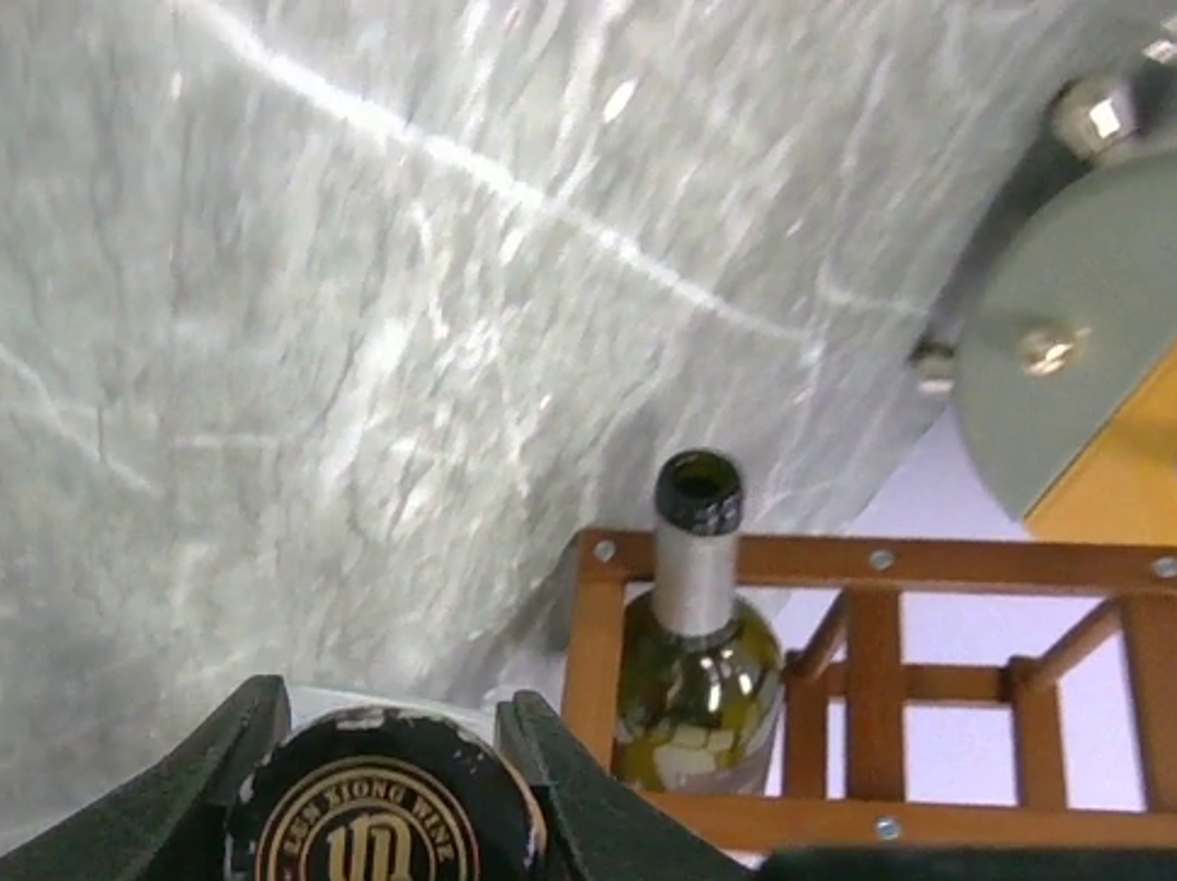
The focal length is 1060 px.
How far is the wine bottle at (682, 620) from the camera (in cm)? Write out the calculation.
True size ~ 5.8 cm
Edges: (623, 616), (771, 626)
Size in pixels = sqrt((771 - 623)**2 + (626 - 616)**2) = 148 px
Depth = focal length * true size / size in pixels = 1060 * 5.8 / 148 = 41.5 cm
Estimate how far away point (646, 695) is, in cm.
40.2
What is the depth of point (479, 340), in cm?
27.3
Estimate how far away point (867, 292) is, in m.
0.435
